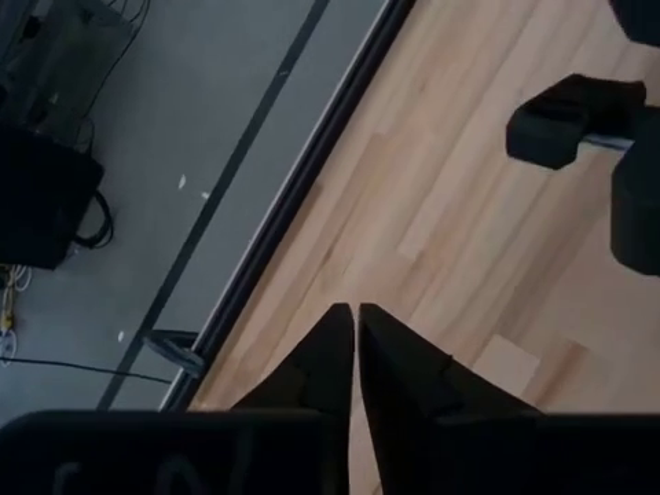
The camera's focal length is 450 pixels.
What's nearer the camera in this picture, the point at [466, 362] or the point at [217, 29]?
I'd say the point at [466, 362].
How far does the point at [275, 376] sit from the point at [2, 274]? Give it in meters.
I'd say 2.867 metres.
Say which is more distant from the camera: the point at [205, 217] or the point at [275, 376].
The point at [205, 217], I'd say.
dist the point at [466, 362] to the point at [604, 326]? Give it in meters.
They're about 0.109 metres apart.
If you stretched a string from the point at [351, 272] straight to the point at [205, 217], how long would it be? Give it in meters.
That's roughly 1.392 metres.
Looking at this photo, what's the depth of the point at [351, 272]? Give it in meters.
About 0.460 metres from the camera.
